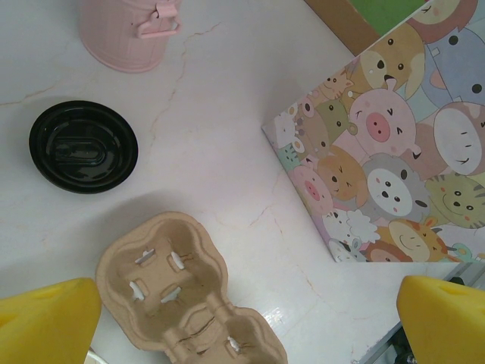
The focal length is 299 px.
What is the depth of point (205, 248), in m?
0.28
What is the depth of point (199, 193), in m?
0.34
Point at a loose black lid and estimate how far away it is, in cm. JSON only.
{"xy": [84, 146], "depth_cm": 28.5}
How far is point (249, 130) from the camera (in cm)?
38.9
